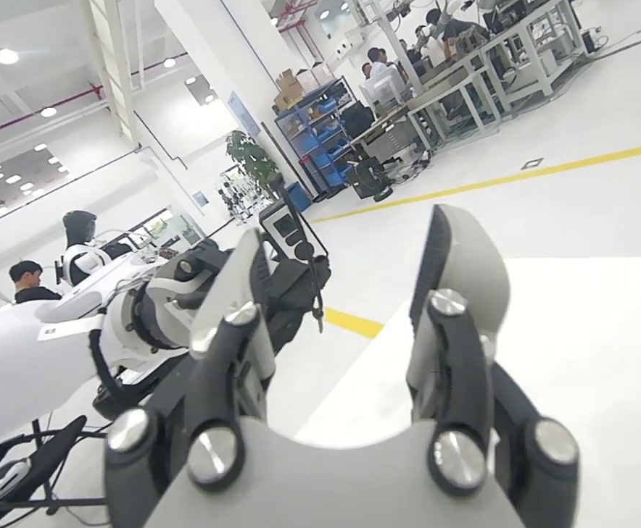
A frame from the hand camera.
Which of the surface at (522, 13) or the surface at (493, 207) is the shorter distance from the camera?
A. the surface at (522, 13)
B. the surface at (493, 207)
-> B.
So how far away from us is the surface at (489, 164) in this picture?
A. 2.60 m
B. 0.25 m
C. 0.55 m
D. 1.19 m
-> A.
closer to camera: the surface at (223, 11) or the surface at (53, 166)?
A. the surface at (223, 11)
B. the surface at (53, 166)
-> A.
